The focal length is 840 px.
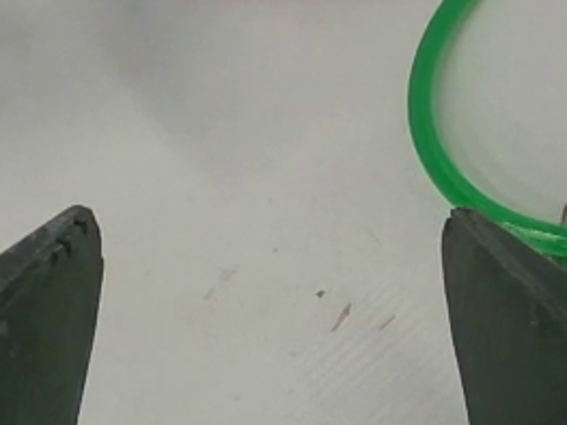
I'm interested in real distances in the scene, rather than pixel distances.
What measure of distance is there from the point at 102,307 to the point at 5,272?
0.347 metres

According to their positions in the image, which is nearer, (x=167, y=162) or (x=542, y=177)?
(x=542, y=177)

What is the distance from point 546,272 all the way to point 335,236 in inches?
11.65

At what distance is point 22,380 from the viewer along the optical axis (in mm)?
107

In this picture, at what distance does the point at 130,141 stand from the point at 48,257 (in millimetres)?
384

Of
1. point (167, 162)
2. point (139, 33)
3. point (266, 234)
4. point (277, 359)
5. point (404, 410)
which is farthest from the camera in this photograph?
point (139, 33)

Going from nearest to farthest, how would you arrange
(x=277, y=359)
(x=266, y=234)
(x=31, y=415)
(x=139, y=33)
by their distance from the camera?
(x=31, y=415) < (x=277, y=359) < (x=266, y=234) < (x=139, y=33)

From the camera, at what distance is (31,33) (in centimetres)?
57.9

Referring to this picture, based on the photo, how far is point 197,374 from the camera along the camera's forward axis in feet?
1.341

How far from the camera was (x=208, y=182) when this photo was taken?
45.4cm

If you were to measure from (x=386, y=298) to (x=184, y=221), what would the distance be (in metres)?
0.125

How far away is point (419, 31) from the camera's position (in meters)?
0.436

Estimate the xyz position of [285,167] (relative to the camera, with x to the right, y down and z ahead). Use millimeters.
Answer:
(1, -24, 437)

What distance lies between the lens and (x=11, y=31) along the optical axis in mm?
589

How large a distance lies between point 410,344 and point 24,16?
382mm

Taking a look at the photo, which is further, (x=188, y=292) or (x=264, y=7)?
(x=264, y=7)

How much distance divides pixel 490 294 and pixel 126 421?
0.324 m

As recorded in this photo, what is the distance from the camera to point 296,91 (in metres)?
0.455

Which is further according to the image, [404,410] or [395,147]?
[395,147]

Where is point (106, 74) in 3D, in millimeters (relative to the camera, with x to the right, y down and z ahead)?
(-112, -88, 526)

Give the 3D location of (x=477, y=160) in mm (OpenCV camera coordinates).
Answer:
(90, -25, 391)

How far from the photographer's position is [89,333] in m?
0.142

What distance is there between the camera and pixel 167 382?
41.3 cm
